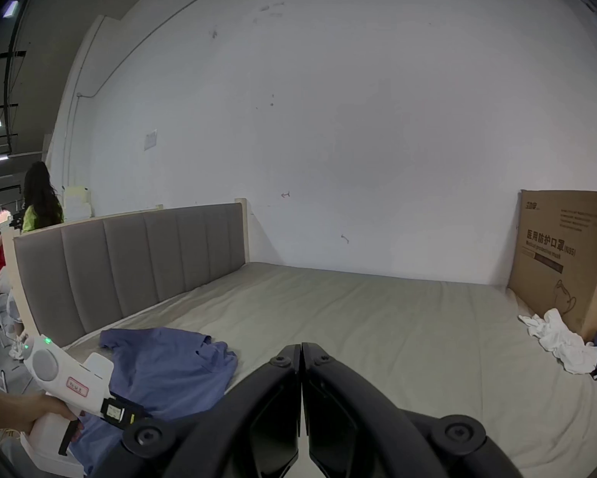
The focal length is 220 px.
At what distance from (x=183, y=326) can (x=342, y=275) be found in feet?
2.40

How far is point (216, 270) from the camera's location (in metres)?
1.04

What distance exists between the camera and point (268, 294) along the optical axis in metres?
0.83

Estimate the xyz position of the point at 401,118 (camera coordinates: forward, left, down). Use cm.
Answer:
(87.2, -48.2, -58.0)

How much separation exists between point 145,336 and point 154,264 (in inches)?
12.18

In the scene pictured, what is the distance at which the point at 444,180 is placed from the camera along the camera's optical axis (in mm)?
845

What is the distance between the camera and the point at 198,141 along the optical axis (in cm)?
137.0

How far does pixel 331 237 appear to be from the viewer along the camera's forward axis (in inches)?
44.04

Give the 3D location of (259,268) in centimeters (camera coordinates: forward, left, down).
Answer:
(115.8, 20.9, 15.9)

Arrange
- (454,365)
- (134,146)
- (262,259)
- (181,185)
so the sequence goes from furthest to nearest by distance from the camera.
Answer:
1. (134,146)
2. (181,185)
3. (262,259)
4. (454,365)

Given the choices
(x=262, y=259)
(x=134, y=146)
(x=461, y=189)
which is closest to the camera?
(x=461, y=189)

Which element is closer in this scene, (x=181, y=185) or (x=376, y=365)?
(x=376, y=365)

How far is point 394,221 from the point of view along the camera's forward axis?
97.7cm

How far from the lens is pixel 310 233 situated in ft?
3.80

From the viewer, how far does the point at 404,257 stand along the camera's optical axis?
0.98 m

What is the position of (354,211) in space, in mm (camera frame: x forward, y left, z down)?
(1048, -273, -137)

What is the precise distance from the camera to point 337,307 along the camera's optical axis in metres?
0.71

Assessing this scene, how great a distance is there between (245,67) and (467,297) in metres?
1.78

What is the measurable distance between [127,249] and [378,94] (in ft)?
4.13

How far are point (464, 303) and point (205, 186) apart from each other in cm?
159.4

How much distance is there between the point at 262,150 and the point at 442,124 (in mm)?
961

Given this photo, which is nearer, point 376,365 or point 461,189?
point 376,365

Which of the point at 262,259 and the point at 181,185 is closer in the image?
the point at 262,259
